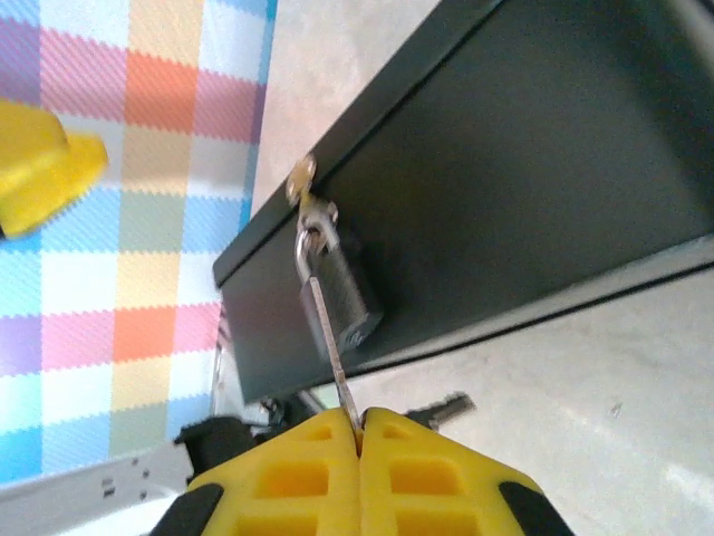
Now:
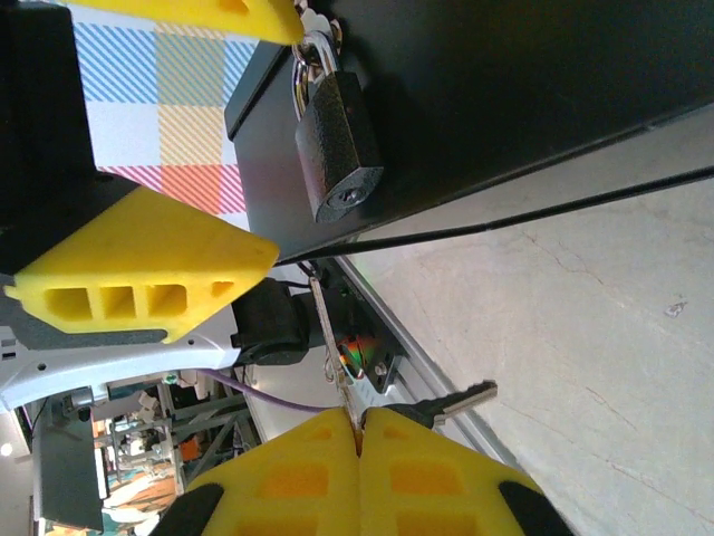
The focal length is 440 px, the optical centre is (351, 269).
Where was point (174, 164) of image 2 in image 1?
[129, 307]
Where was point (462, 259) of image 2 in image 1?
[423, 383]
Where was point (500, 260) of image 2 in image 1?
[458, 381]
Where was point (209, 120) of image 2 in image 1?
[167, 264]
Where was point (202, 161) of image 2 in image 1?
[158, 303]
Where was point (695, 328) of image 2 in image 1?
[633, 427]
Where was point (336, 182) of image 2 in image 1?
[347, 327]
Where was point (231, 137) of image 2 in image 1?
[219, 286]
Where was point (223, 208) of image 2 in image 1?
[177, 348]
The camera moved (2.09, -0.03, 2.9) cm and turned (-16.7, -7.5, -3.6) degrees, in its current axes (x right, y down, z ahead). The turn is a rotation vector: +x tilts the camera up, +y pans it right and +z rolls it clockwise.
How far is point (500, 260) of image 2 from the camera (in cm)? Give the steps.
In image 1: (458, 381)
Lens distortion: small
Corrected for the turn = (458, 381) rotated by (16.7, 7.5, 3.6) degrees = (514, 260)
Shift in x = 514 - 500 = 14 px
Pixels from centre = 514 - 351 = 163 px
Depth = (focal length * move right - pixels from centre * move ahead) / shift = (440 * 2.09 - 163 * 2.9) / 14 = (919.6 - 472.7) / 14 = 446.9 / 14 = 31.9 cm
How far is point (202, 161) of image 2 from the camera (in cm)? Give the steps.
In image 1: (158, 303)
Lens distortion: small
Corrected for the turn = (158, 303) rotated by (16.7, 7.5, 3.6) degrees = (222, 164)
Shift in x = 222 - 202 = 20 px
Pixels from centre = 222 - 351 = -129 px
Depth = (focal length * move right - pixels from centre * move ahead) / shift = (440 * 2.09 - (-129) * 2.9) / 20 = (919.6 - (-374.1)) / 20 = 1293.7 / 20 = 64.7 cm
